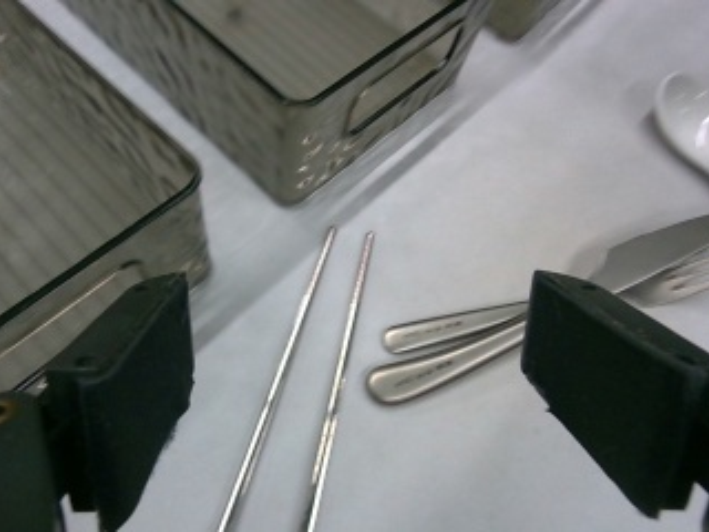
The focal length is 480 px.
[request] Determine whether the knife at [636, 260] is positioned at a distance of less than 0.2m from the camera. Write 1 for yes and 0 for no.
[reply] 0
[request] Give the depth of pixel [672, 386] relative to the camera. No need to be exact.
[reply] ~0.07m
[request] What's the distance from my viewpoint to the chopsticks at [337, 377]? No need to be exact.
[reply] ~0.22m
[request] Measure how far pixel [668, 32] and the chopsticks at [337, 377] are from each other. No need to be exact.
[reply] ~0.35m
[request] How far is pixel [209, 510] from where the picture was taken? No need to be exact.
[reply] ~0.19m
